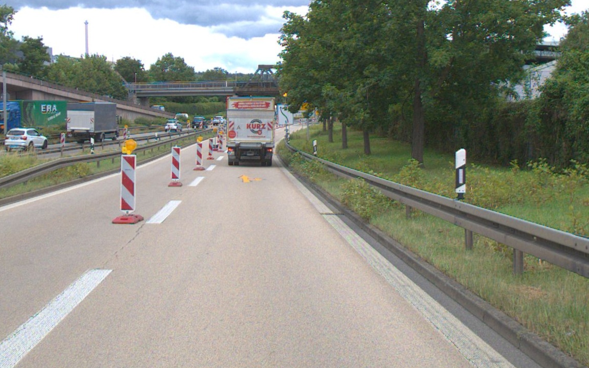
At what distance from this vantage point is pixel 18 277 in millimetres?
9572

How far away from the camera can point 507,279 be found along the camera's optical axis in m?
8.53

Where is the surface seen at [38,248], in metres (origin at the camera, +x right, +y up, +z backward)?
(-3.78, -0.91, -12.20)

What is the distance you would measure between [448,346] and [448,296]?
2261 millimetres

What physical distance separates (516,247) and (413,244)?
2796 mm

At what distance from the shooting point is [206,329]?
711cm

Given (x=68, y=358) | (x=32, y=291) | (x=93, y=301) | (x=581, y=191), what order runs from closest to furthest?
(x=68, y=358), (x=93, y=301), (x=32, y=291), (x=581, y=191)

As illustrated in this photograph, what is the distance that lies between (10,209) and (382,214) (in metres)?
8.55

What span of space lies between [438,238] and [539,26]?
20309 mm

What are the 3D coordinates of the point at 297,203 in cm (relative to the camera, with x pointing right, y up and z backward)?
(7, -47, -2153)

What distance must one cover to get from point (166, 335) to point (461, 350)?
93.2 inches

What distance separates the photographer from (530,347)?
651 centimetres

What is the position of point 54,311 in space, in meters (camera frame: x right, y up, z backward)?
(-2.25, -1.14, -7.76)

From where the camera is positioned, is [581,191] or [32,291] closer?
[32,291]

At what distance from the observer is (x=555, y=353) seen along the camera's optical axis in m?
6.03

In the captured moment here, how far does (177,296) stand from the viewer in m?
8.58

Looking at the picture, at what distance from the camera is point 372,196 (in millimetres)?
15784

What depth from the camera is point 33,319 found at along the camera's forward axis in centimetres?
733

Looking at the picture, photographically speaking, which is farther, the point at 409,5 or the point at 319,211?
the point at 409,5

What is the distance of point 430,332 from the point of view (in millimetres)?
7110

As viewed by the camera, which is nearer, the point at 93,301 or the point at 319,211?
the point at 93,301

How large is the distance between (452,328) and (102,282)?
4.11 meters

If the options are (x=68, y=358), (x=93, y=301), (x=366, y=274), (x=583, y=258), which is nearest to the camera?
(x=68, y=358)
